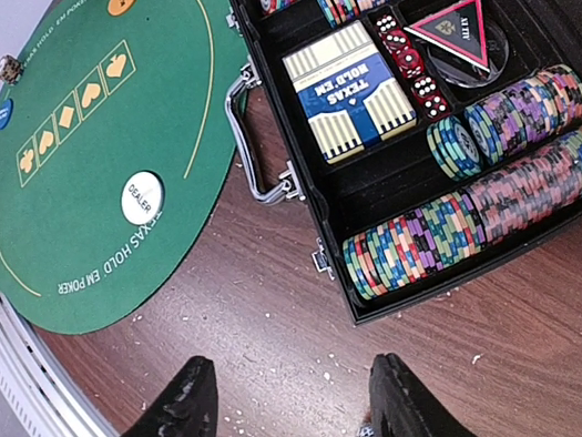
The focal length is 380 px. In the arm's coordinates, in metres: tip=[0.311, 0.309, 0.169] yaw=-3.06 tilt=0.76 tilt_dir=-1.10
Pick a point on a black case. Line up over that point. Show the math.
Black case: pixel (364, 191)
Going straight down, the gripper lands at: (365, 321)
Offset right in the picture ~ -0.001 m
Offset up in the picture ~ 0.083 m
Picture right, in the arm's axes = (cos(yaw), sin(yaw)) = (cos(-3.06), sin(-3.06)) = (-0.997, -0.082)
Picture up, in the arm's axes = (-sin(yaw), cos(yaw)) = (0.082, -0.997)
Move = offset right * picture right + offset up * picture up = -0.001 * (-0.997, -0.082) + 0.083 * (0.082, -0.997) = (0.008, -0.083) m
Goal = tip + move = (0.311, 0.309) + (0.008, -0.083) = (0.319, 0.226) m
Length of the move = sqrt(0.008**2 + (-0.083)**2) = 0.083 m
Lined up before moving (within 0.02 m)? 0.083 >= 0.02, so no
